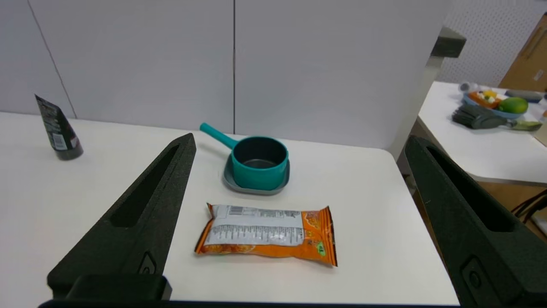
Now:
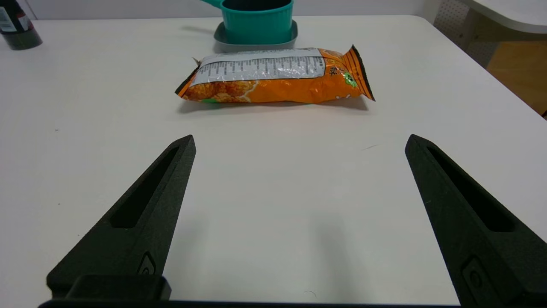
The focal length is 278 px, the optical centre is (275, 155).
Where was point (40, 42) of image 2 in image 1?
[82, 152]
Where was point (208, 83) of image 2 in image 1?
[219, 244]
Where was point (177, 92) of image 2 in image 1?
[195, 250]
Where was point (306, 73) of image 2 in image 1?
[289, 243]
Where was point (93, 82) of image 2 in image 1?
hidden
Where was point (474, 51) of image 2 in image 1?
hidden
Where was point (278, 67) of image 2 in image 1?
[270, 236]
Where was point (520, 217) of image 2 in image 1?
out of view
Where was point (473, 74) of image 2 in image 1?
[416, 232]
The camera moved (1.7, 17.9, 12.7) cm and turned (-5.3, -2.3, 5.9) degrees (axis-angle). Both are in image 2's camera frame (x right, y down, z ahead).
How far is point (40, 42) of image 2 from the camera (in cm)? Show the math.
Match in image 1: (82, 152)
Lens distortion: small
Without the rotation = (82, 152) rotated by (5.3, 2.3, -5.9) degrees = (97, 146)
Shift in y = 146 − 42 = 104 px
Pixels from centre = 146 − 155 = -9 px
Depth = (focal length × move down − pixels from centre × move ahead) ÷ shift = (278 × 17.9 − (-9) × 12.7) ÷ 104 = (4976.2 − (-114.3)) ÷ 104 = 5090.5 ÷ 104 = 48.9 cm
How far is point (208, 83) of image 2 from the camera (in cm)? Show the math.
Match in image 1: (219, 244)
Lens distortion: small
Without the rotation = (219, 244) rotated by (5.3, 2.3, -5.9) degrees = (240, 220)
Shift in y = 220 − 83 = 137 px
Pixels from centre = 220 − 155 = 65 px
Depth = (focal length × move down − pixels from centre × move ahead) ÷ shift = (278 × 17.9 − 65 × 12.7) ÷ 137 = (4976.2 − 825.5) ÷ 137 = 4150.7 ÷ 137 = 30.3 cm
